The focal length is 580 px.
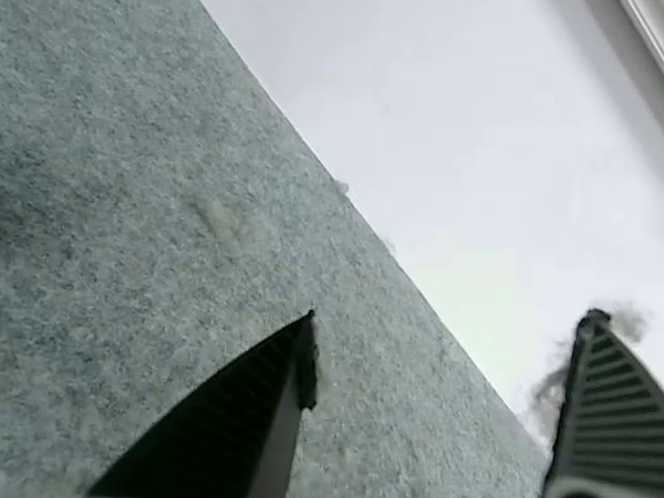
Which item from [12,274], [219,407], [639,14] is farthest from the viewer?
[639,14]

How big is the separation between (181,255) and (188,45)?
0.192 meters

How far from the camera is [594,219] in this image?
17.47 inches

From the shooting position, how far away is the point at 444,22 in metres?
0.416

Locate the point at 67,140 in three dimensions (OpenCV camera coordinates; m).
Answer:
(-0.122, -0.050, 0.271)

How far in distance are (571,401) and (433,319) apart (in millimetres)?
412

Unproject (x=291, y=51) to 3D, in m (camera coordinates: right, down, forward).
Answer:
(-0.032, -0.155, 0.456)

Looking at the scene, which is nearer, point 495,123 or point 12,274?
point 12,274

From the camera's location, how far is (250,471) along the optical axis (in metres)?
0.087

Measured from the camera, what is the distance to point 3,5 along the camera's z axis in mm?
285

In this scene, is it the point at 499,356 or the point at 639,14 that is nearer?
the point at 639,14

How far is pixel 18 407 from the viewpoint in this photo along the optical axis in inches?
7.51

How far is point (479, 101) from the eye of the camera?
432 millimetres

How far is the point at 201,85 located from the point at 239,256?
0.140 meters

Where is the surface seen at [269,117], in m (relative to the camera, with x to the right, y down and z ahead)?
(-0.049, -0.103, 0.453)

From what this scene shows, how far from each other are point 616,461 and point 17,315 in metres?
0.196

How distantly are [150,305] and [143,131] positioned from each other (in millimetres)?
111

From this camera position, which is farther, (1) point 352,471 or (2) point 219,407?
(1) point 352,471

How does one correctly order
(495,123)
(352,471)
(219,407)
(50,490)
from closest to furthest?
(219,407) < (50,490) < (352,471) < (495,123)

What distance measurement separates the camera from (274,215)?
385 mm

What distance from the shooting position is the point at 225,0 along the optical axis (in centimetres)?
45.5

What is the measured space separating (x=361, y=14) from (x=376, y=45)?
0.080 feet

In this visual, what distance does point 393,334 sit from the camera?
430mm
